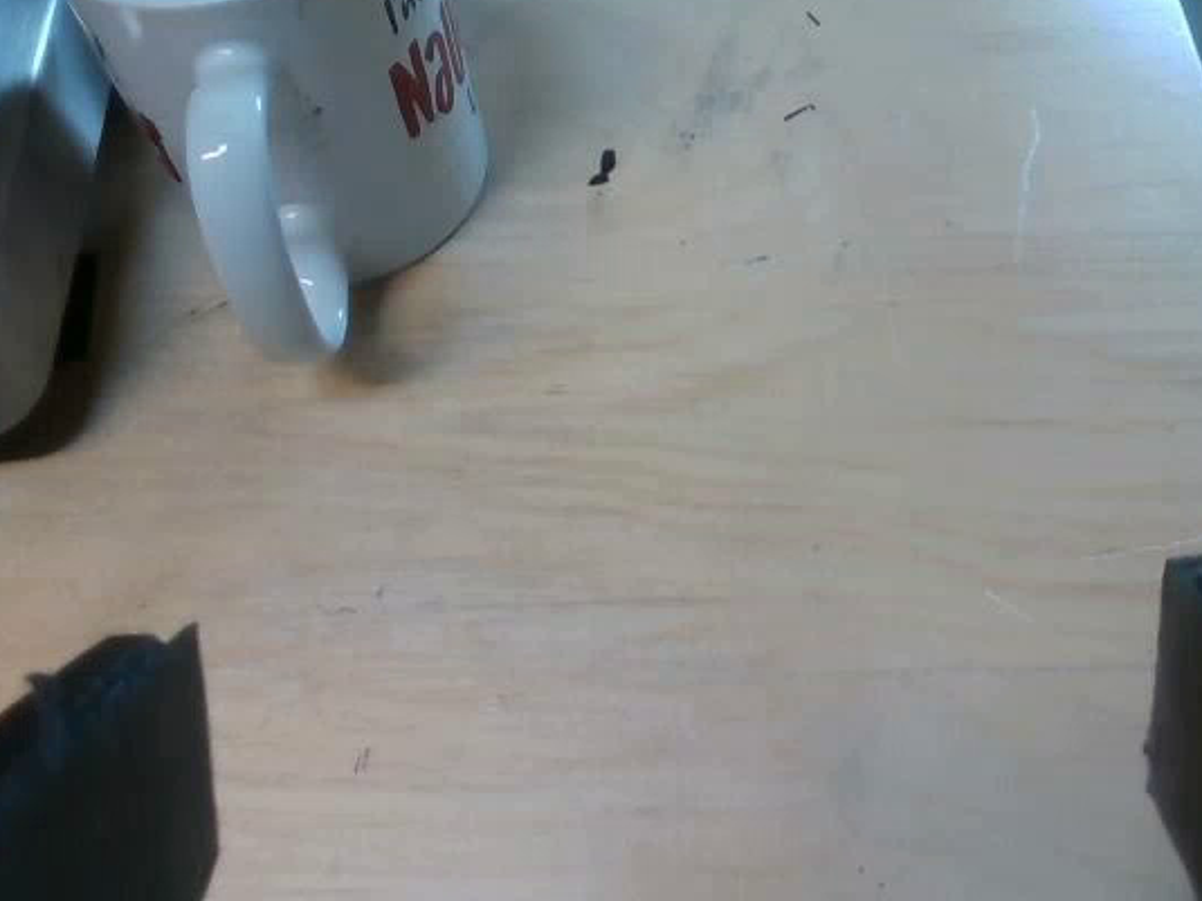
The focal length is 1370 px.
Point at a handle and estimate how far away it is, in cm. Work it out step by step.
Pixel: (279, 270)
Edges: (202, 58), (312, 357)
Size in the image = sqrt((312 - 202)^2 + (357 - 58)^2) = 319 px
Real size ≈ 6.7 cm
Distance = focal length * real size / size in the image = 1370 * 6.7 / 319 = 28.8 cm
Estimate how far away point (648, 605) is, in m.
0.295
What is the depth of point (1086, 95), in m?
0.366
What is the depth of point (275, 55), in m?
0.286
